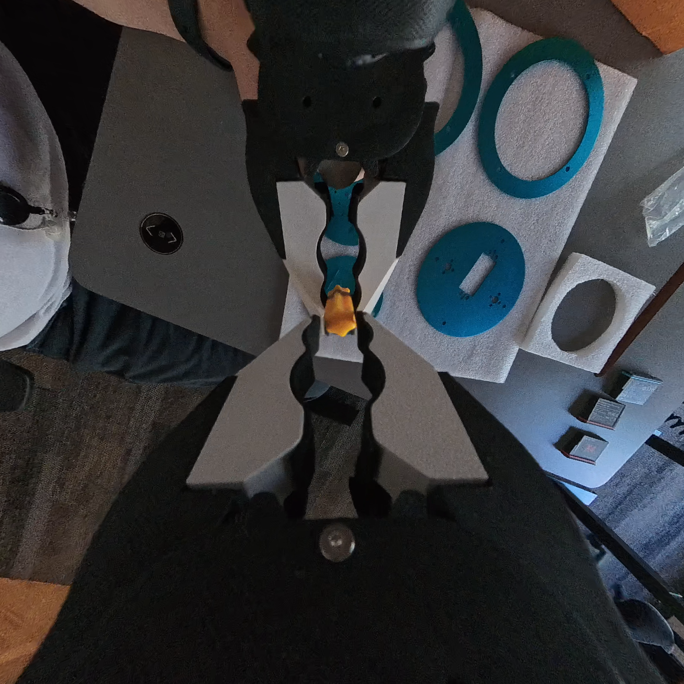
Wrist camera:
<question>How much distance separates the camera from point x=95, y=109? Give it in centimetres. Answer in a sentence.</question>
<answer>That's 31.1 cm.</answer>
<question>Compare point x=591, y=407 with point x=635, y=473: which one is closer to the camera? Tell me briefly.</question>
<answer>Going with point x=591, y=407.</answer>
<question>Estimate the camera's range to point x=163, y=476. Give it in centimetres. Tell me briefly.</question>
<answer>6.5 cm.</answer>
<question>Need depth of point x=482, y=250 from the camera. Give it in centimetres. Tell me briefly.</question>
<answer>Estimated at 29.4 cm.</answer>
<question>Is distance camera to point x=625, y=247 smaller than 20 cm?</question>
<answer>no</answer>
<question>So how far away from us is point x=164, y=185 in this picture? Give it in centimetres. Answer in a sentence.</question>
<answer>I'd estimate 24.3 cm.</answer>
